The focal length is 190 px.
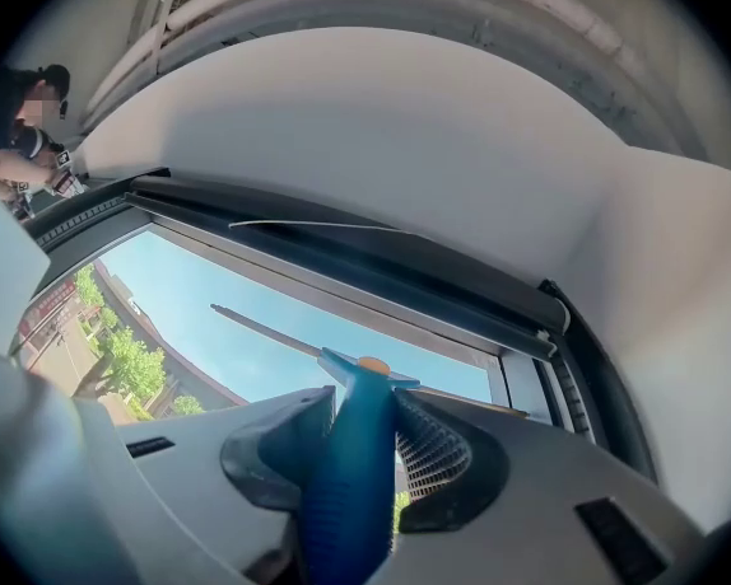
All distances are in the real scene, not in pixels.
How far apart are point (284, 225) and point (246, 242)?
0.045m

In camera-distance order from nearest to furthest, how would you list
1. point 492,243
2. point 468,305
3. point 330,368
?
point 330,368
point 468,305
point 492,243

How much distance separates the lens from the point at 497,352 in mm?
235

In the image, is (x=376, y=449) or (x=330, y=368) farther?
(x=330, y=368)

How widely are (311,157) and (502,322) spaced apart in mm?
324

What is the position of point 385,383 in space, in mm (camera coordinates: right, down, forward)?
(11, 52, 102)

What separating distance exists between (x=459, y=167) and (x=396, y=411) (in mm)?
268

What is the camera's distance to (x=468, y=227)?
24.0cm

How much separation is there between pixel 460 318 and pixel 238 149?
42.7 centimetres

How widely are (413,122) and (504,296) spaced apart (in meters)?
0.233

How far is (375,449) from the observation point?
0.228ft

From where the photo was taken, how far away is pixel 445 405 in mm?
71

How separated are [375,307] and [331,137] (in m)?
0.243

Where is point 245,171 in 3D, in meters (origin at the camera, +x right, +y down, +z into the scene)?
(-0.215, -0.219, 0.277)

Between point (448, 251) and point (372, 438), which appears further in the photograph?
point (448, 251)

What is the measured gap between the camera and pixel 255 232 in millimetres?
182

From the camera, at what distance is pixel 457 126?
0.176 meters

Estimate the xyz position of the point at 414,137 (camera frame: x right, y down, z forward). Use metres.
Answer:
(0.061, -0.194, 0.198)

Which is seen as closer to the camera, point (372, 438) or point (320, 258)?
point (372, 438)

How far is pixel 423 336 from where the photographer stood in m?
0.268

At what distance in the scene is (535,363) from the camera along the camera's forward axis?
0.170 meters

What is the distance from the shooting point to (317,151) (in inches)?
9.32

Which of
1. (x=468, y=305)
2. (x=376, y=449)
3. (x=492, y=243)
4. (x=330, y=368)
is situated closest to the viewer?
(x=376, y=449)
